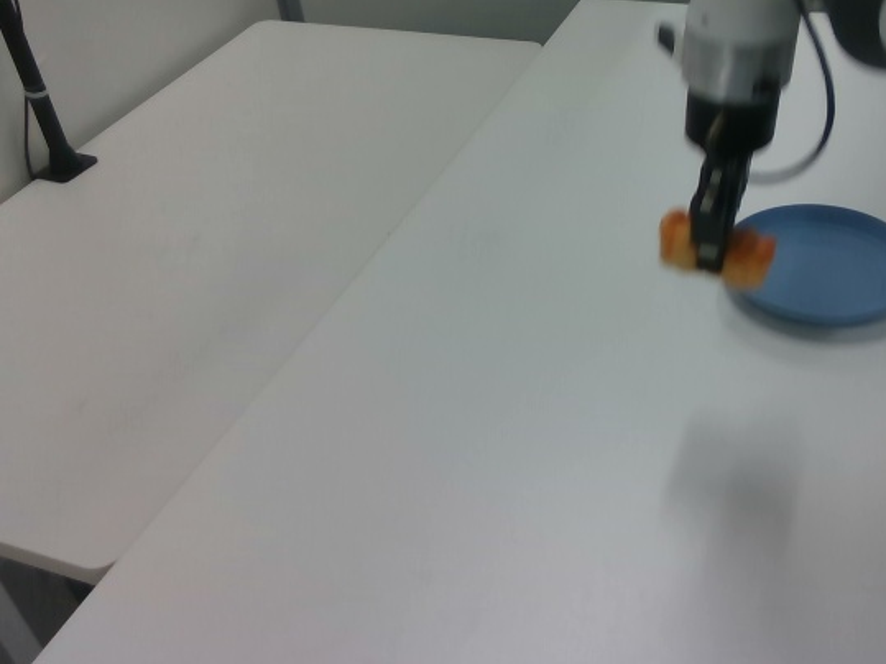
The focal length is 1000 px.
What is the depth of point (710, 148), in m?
0.824
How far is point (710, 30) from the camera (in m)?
0.761
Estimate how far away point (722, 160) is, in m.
0.825
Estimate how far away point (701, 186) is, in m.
0.866
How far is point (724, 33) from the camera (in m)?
0.755
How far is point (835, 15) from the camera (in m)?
0.683
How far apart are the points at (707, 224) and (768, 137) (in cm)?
8.7
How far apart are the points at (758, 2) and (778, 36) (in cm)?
3.4
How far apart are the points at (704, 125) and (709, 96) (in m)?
0.027
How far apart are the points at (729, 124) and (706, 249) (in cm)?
13.1
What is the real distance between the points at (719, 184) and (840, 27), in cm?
18.7
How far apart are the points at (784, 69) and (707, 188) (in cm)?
11.3
